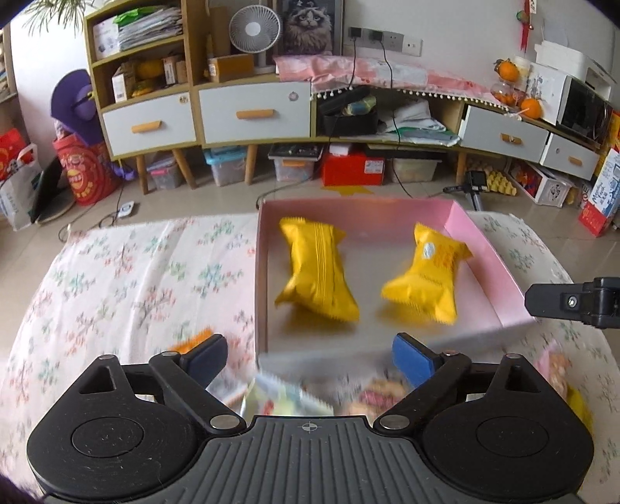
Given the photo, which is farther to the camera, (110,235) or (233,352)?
(110,235)

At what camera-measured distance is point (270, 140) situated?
928mm

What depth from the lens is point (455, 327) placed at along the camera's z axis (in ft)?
0.864

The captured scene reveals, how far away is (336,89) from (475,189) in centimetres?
60.9

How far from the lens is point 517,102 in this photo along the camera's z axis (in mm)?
920

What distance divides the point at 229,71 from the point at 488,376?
3.257 ft

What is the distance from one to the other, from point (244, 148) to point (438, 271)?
0.951 metres

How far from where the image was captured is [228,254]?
1.091 feet

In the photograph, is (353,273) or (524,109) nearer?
(353,273)

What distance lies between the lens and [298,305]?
279 mm

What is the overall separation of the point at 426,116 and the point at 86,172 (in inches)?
56.00

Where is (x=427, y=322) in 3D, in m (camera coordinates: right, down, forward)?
(0.114, 0.054, 0.267)

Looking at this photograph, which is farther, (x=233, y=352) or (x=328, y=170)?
(x=328, y=170)

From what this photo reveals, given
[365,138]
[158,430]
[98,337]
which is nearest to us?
[158,430]

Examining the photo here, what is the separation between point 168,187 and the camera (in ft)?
3.469

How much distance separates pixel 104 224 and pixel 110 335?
3.032 ft

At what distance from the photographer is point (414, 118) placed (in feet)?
3.021

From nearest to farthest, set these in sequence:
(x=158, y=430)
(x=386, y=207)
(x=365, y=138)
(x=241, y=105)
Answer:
1. (x=158, y=430)
2. (x=386, y=207)
3. (x=241, y=105)
4. (x=365, y=138)

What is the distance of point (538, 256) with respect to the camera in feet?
1.132

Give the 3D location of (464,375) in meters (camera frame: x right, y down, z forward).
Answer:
(0.049, 0.035, 0.080)

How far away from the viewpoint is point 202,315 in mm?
273

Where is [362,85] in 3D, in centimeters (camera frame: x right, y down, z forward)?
(16.6, -59.5, 80.3)

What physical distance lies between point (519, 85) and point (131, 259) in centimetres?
158.2
